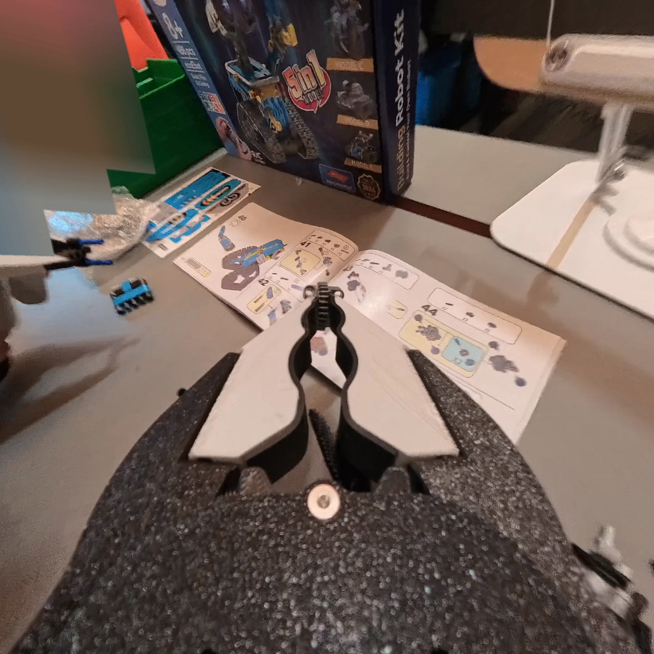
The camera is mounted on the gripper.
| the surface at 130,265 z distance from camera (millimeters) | 341 |
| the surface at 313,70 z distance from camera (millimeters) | 244 |
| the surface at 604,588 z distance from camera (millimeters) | 126 |
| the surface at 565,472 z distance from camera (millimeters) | 157 |
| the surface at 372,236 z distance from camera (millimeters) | 294 |
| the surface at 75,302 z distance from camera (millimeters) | 321 |
